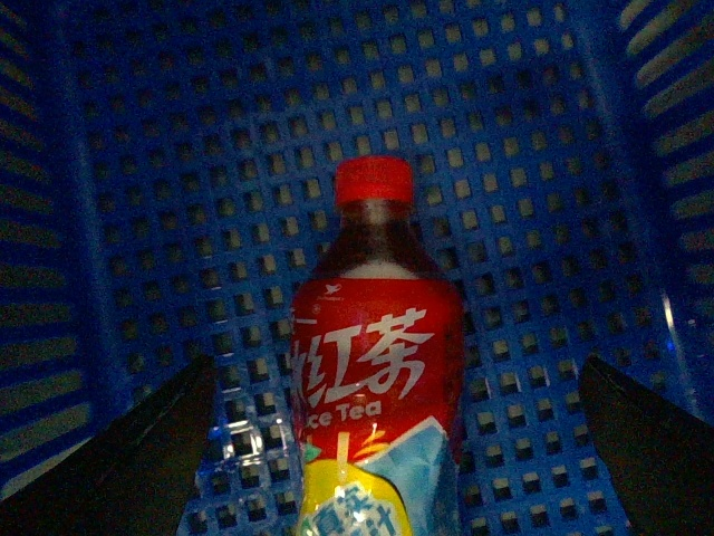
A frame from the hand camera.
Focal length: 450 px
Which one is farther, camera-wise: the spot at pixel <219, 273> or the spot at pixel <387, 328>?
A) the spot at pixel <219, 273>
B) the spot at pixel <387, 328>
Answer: A
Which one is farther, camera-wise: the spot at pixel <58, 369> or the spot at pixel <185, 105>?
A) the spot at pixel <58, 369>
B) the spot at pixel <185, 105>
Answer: B
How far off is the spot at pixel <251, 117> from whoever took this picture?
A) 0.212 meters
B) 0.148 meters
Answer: A
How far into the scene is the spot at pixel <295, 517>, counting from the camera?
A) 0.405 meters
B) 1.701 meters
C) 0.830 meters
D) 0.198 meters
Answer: D
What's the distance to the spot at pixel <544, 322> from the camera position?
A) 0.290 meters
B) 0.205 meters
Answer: B
